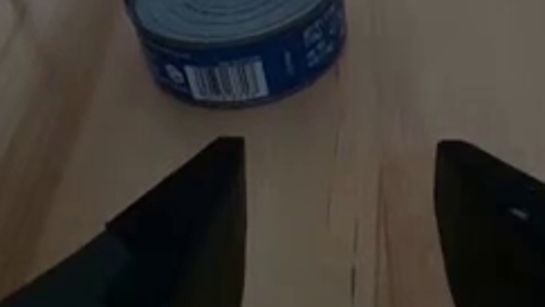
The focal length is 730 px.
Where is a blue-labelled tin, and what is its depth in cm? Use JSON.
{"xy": [234, 10], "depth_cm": 26.5}
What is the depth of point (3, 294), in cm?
21.9
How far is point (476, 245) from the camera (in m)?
0.089
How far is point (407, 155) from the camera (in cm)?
23.9
